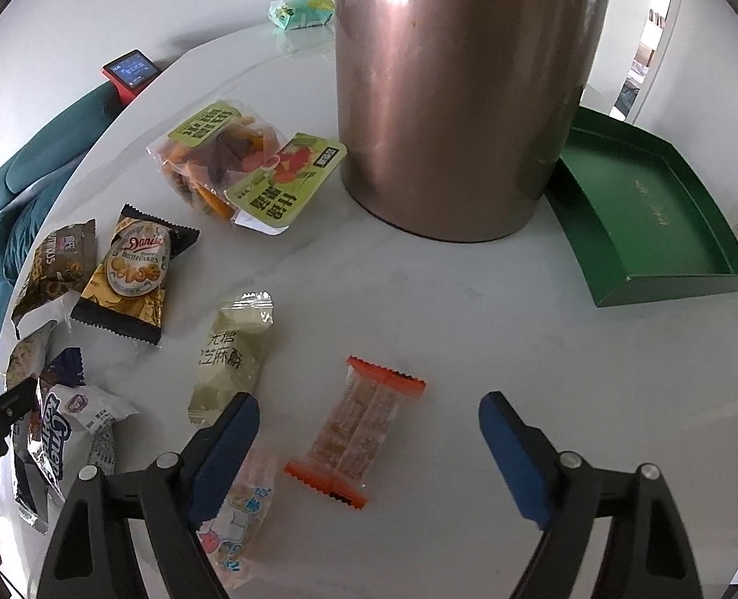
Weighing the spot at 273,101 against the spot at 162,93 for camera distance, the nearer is the spot at 273,101.
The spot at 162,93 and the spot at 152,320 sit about 45 cm from each other.
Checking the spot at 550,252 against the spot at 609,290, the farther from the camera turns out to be the spot at 550,252.
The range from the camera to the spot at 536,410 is 13 cm.
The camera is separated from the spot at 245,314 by 14 cm.
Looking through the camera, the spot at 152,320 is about 15 cm away.
